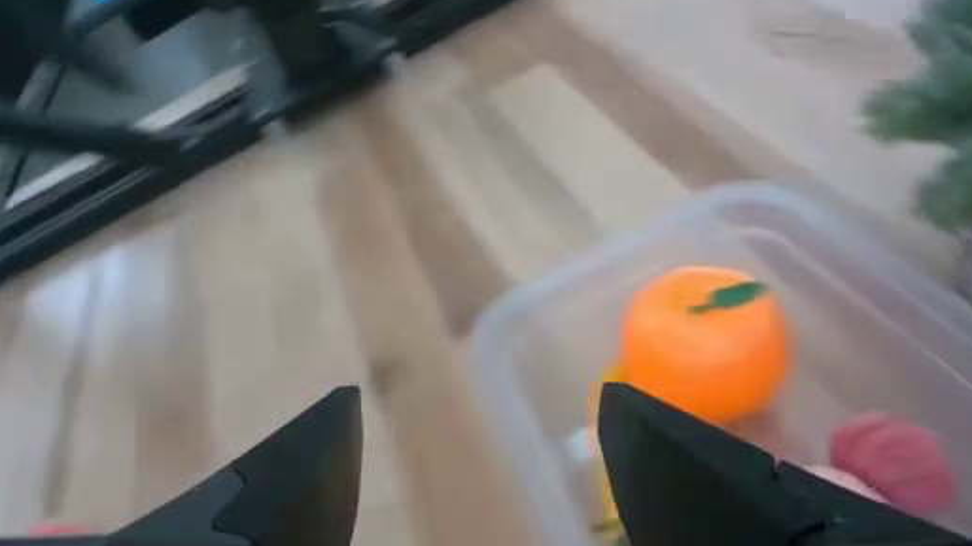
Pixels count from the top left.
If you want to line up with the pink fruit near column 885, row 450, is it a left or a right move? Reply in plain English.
To center on the pink fruit near column 885, row 450, the arm must translate right.
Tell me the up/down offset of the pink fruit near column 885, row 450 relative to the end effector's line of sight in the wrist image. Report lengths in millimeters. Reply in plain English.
In the eye-in-hand camera, the up/down gap between the gripper's aim and the pink fruit near column 885, row 450 is 42 mm down.
